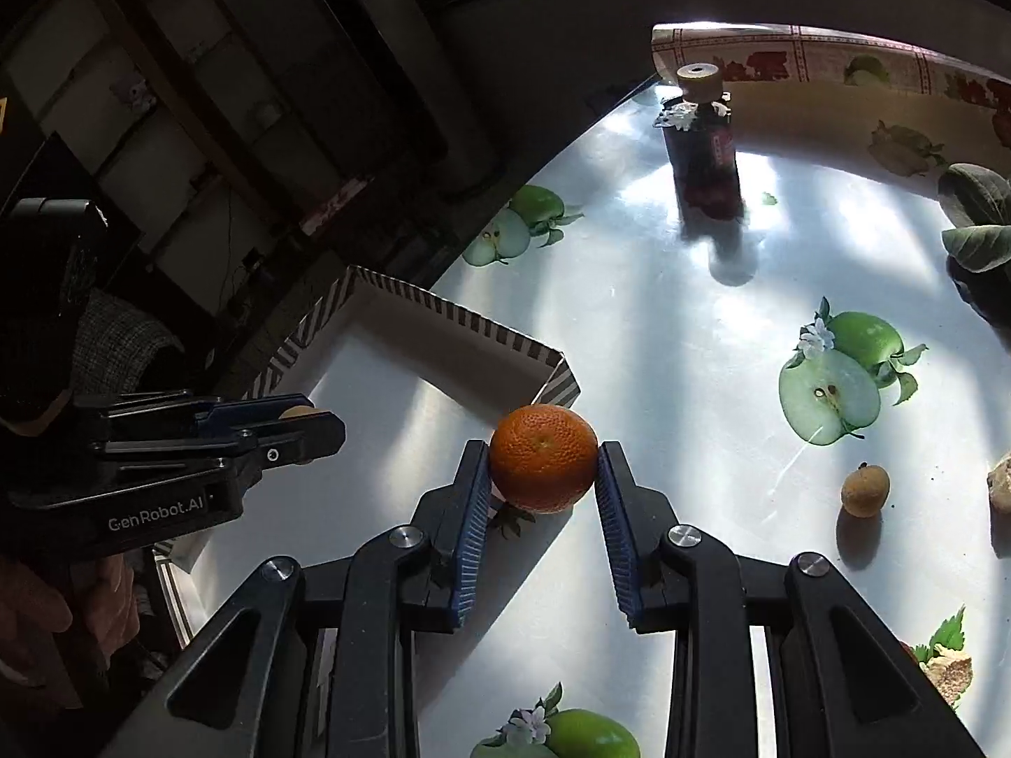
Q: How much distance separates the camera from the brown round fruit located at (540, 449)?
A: 111 mm
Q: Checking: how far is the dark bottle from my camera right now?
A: 275 mm
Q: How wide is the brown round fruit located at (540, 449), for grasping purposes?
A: 29 mm
